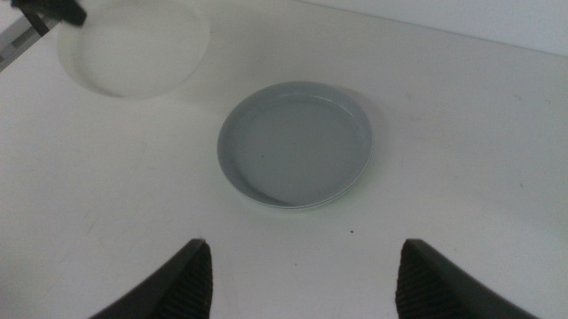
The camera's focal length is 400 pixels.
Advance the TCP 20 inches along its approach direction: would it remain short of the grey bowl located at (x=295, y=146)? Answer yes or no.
no
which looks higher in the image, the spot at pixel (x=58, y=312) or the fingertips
the fingertips
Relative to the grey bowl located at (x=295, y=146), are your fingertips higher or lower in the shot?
lower
